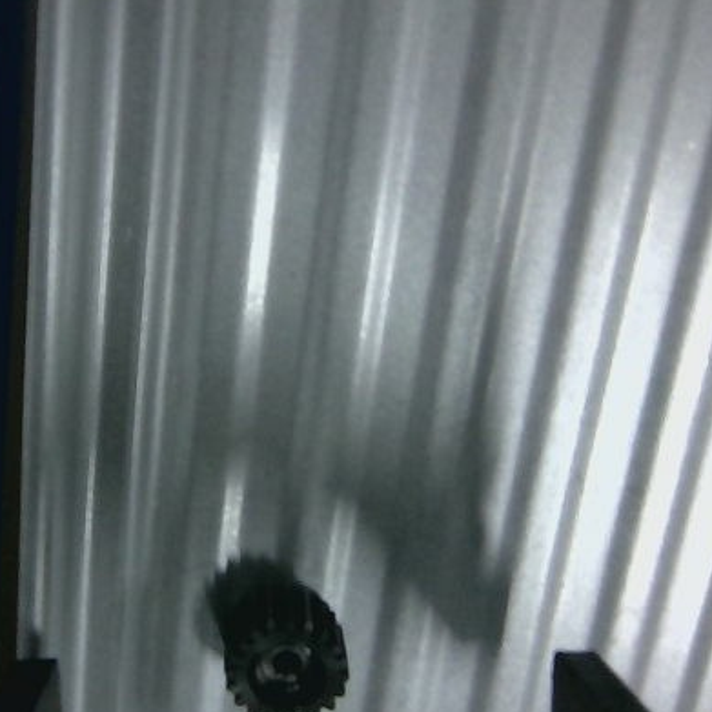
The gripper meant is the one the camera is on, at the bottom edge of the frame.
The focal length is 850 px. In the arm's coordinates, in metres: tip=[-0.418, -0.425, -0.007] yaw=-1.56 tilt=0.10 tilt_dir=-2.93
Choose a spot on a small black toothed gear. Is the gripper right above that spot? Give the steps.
Small black toothed gear: pixel (284, 656)
Going straight down, the gripper lands at: (300, 678)
Offset right in the picture ≈ -0.003 m
Offset up in the picture ≈ 0.007 m
Picture right, in the arm's axes = (cos(yaw), sin(yaw)) = (cos(-1.56), sin(-1.56)) = (0.011, -1.000)
Picture up, in the arm's axes = (-sin(yaw), cos(yaw)) = (1.000, 0.011)
Move = offset right × picture right + offset up × picture up = -0.003 × (0.011, -1.000) + 0.007 × (1.000, 0.011) = (0.007, 0.003) m
New position = tip + move = (-0.418, -0.425) + (0.007, 0.003) = (-0.411, -0.422) m
Length of the move = √(0.007² + 0.003²) = 0.008 m
Lined up (within 0.02 m)? 0.008 < 0.02, so yes
